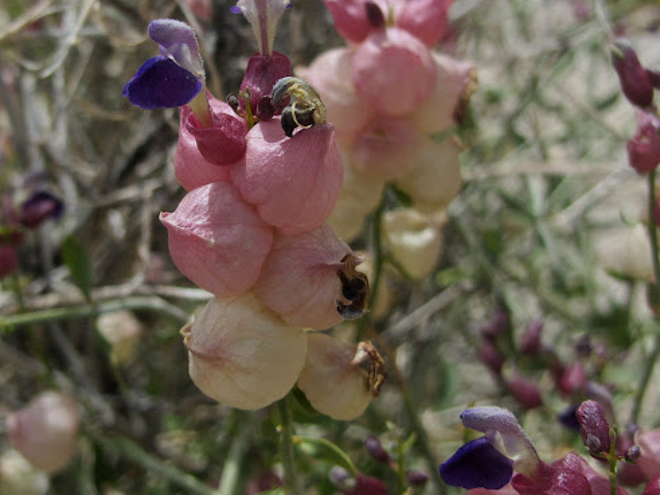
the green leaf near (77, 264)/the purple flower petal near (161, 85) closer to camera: The purple flower petal
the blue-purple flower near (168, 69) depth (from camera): 7 inches
